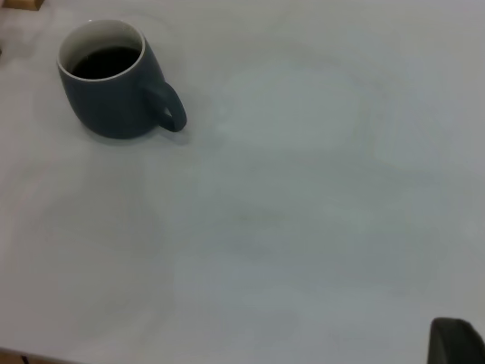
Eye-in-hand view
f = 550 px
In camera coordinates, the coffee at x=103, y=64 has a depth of 22.5 inches.
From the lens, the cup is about 21.2 inches away.
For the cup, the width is 3.9 inches.
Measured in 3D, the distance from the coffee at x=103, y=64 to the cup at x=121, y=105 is 2.6 inches.
